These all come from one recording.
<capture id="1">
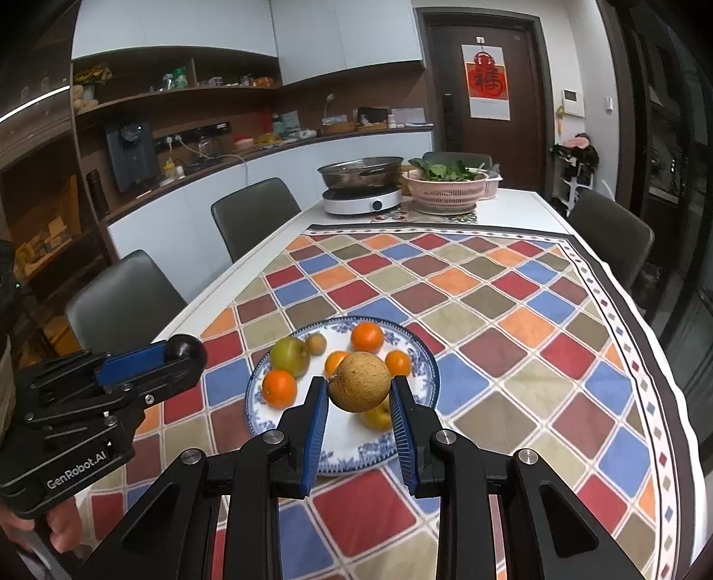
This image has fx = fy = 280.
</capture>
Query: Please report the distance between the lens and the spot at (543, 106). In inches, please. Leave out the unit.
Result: 55.9
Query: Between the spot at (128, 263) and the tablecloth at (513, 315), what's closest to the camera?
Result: tablecloth at (513, 315)
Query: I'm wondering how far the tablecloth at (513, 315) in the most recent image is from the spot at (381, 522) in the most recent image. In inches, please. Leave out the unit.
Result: 12.5
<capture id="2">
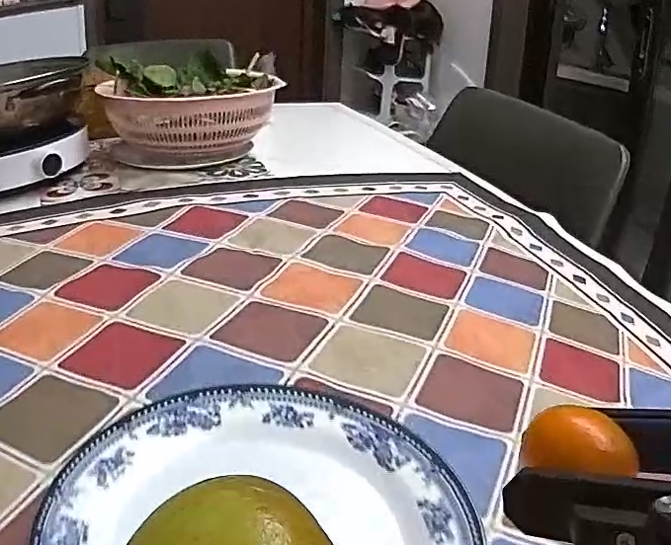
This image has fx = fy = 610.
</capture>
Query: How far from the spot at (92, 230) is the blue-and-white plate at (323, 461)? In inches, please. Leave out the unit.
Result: 15.2
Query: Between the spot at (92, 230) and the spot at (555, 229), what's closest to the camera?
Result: spot at (92, 230)
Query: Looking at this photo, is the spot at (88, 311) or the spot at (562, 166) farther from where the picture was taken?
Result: spot at (562, 166)
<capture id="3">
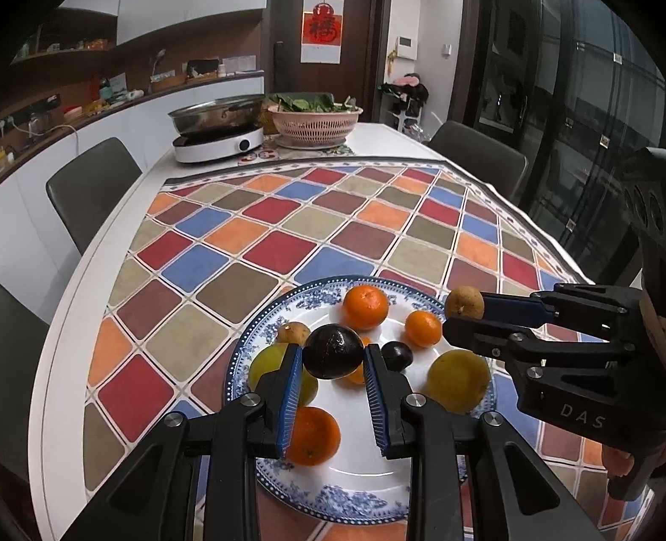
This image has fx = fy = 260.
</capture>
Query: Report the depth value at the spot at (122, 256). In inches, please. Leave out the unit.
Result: 11.5
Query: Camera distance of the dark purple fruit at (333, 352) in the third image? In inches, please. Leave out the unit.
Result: 4.3
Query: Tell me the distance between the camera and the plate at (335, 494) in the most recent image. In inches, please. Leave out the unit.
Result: 4.7
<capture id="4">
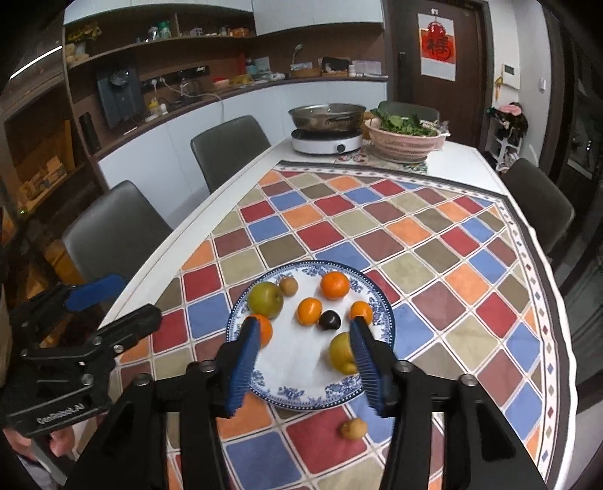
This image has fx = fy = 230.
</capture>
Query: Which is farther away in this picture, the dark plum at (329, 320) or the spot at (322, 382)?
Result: dark plum at (329, 320)
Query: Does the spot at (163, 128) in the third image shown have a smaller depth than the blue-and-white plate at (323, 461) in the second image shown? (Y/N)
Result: N
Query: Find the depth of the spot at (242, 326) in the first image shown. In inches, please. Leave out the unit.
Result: 16.7
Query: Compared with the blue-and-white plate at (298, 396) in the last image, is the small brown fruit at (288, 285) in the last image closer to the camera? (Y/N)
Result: N
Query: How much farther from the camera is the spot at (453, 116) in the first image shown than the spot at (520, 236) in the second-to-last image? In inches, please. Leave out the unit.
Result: 56.5
